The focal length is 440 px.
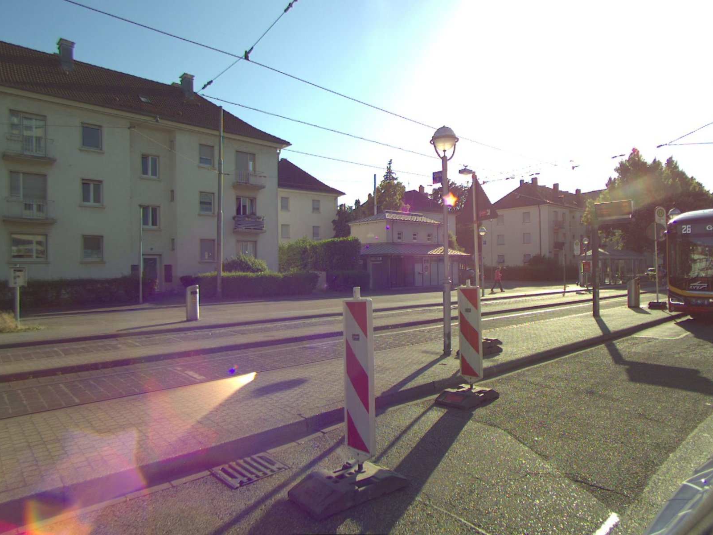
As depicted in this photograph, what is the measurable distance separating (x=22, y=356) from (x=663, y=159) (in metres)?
59.3

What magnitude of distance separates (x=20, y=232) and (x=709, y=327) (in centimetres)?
2731

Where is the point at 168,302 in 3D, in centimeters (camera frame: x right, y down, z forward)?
(-912, 161, 2117)

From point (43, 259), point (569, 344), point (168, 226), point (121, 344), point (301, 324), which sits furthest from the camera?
point (168, 226)

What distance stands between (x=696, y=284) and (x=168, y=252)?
25054 millimetres

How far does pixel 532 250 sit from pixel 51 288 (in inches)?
2297

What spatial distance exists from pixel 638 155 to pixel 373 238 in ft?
119

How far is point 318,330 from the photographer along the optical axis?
34.6 ft

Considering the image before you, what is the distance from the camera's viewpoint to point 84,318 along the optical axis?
14.7 metres

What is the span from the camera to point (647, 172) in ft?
163

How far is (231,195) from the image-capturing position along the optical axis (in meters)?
28.6

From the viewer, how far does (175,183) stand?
26223 millimetres

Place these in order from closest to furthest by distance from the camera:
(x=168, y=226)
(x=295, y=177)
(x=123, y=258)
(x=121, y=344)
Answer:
(x=121, y=344) < (x=123, y=258) < (x=168, y=226) < (x=295, y=177)

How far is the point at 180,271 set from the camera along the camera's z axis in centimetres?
2636

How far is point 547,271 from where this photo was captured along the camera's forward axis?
5324 cm

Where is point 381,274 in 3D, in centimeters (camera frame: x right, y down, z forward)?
(194, 52, 3499)

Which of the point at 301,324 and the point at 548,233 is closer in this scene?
the point at 301,324

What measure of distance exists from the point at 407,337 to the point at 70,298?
16.6 m

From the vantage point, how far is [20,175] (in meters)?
21.1

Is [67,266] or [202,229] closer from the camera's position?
[67,266]

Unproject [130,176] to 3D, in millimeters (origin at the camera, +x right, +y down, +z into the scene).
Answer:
(-13043, -5024, 25024)

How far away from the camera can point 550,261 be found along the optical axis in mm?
54055
